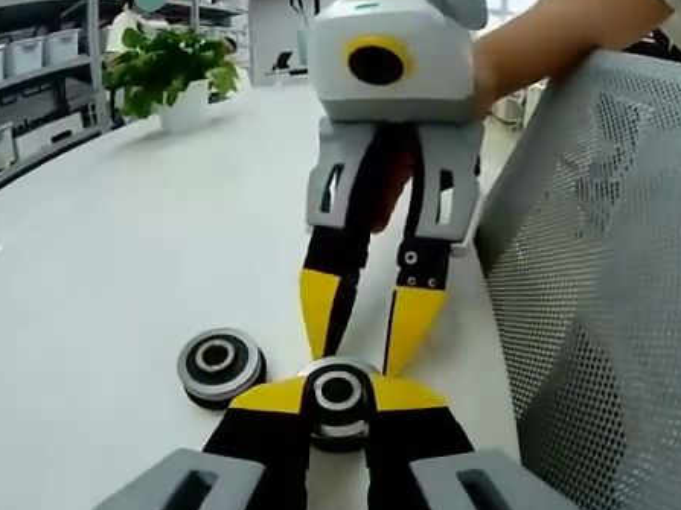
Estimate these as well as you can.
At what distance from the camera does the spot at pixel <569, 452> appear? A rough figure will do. ~101 mm
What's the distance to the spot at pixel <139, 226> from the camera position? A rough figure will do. ~293 mm
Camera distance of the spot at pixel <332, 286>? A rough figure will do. ~149 mm
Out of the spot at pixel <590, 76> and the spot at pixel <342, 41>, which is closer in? the spot at pixel <342, 41>
